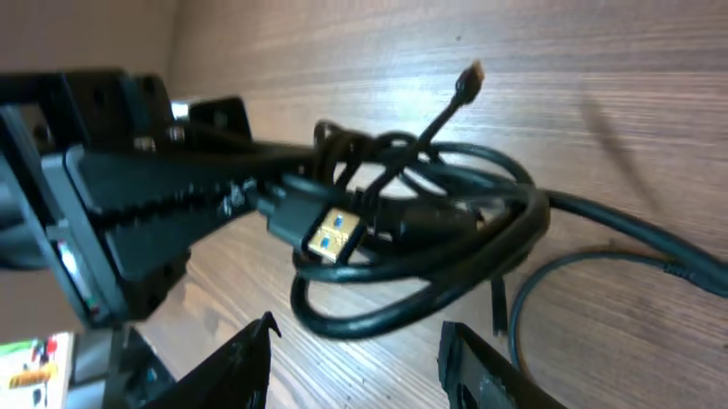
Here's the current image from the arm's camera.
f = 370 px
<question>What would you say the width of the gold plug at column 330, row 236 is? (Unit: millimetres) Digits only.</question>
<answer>11</answer>
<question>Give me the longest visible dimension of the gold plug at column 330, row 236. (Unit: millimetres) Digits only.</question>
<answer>17</answer>
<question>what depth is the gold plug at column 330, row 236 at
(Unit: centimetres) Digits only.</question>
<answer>12.5</answer>
